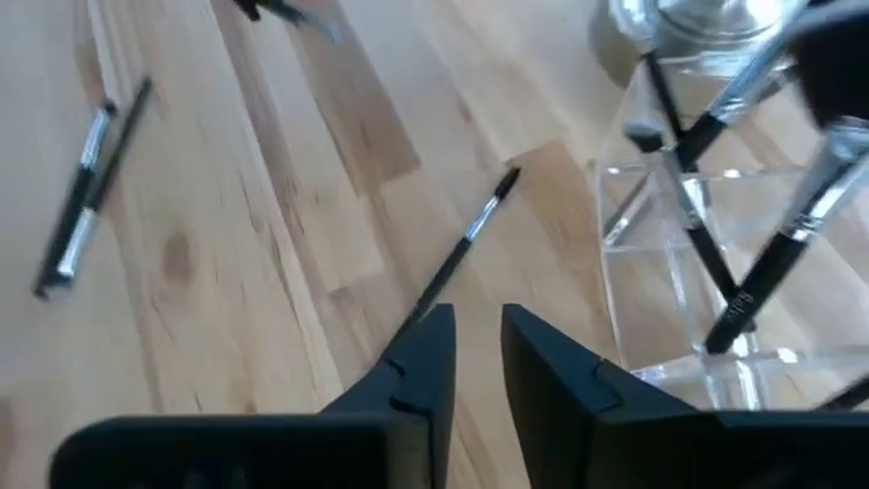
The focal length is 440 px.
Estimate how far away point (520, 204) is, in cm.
25.1
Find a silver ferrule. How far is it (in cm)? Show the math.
Pixel: (68, 265)
Opposite edges: (63, 276), (91, 211)
Span in the image = √((91 - 63)² + (276 - 211)²) = 71 px
True span ≈ 4.1 cm
Depth = focal length · true span / span in the image = 440 · 4.1 / 71 = 25.4 cm
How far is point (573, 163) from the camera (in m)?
0.259
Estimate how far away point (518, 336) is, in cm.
8.9
